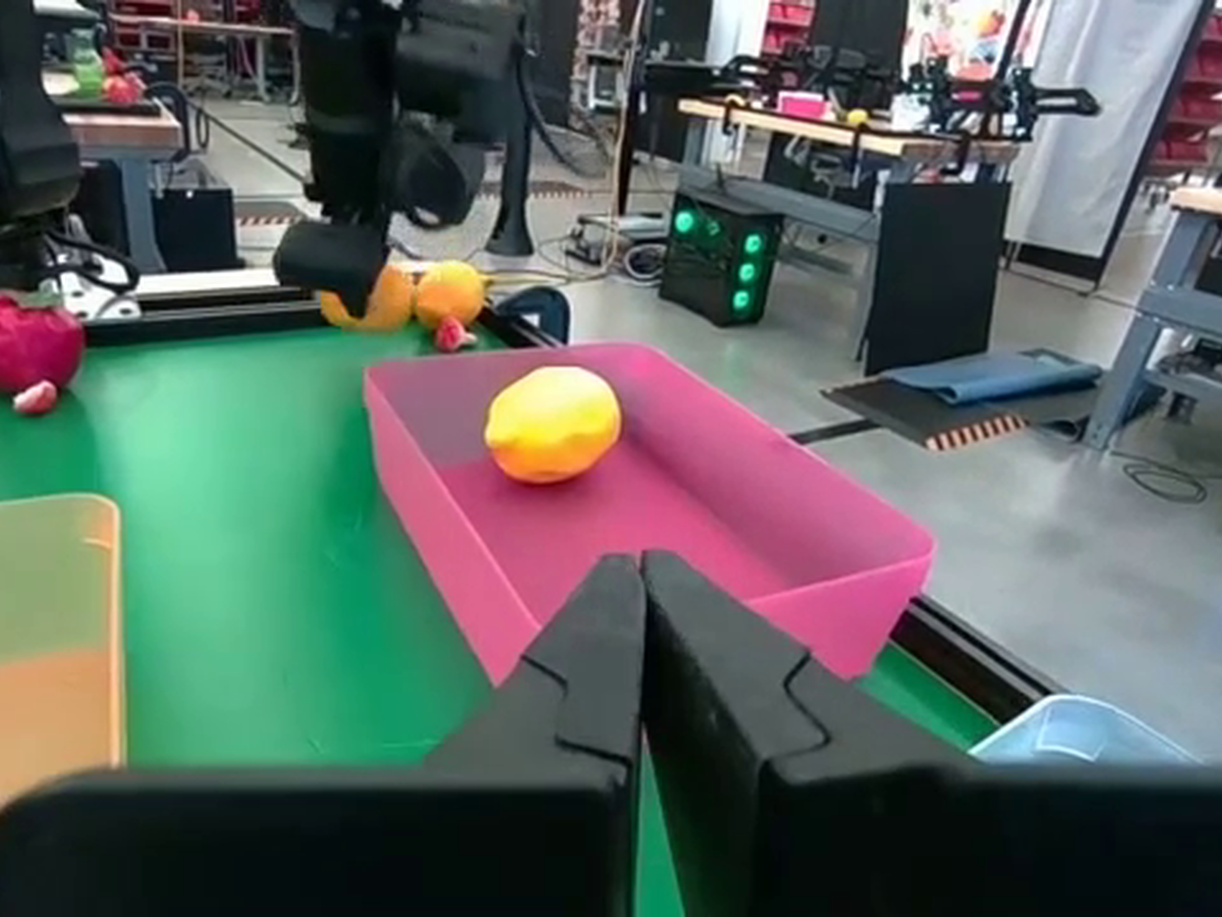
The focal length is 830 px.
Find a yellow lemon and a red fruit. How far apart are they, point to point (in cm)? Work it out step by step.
Yellow lemon: pixel (553, 411), depth ≈ 46.8 cm
Red fruit: pixel (21, 340), depth ≈ 50.9 cm
Difference in the image plane ≈ 33.3 cm
Depth difference = 50.9 − 46.8 = 4.1 cm
Straight-line distance = √(difference in the image plane² + depth difference²) = √(33.3² + 4.1²) = 33.6 cm
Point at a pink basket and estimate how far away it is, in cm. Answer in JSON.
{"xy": [706, 487], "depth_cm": 47.3}
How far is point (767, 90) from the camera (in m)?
3.57
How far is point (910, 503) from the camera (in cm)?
230.3
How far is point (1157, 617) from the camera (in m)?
1.92
